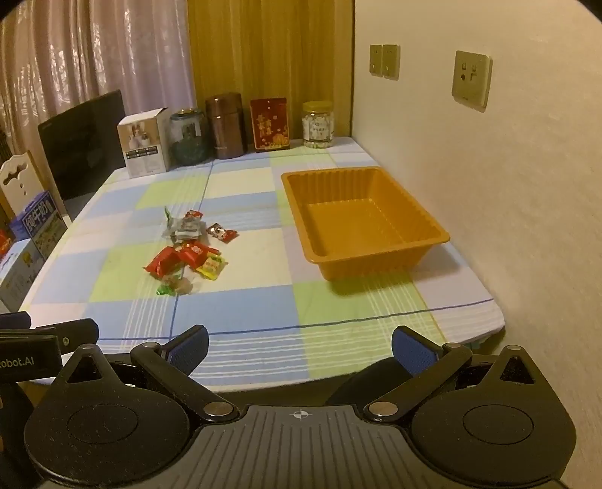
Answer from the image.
Prompt: Estimate, in the real 3D scene, the distance from the point at (x=160, y=54) to the point at (x=180, y=284). I need it in centimeters. No need to be exact.
Response: 161 centimetres

Prompt: Work out whether the point at (x=160, y=54) or the point at (x=420, y=184) is the more distant one.
Response: The point at (x=160, y=54)

Prompt: How far apart, point to point, are the point at (x=366, y=254) and the point at (x=293, y=142) in centimeters? No need to be exact.
Response: 65 centimetres

Prompt: Which is closer to the camera if you compare the point at (x=293, y=142) and the point at (x=472, y=143)?
Response: The point at (x=472, y=143)

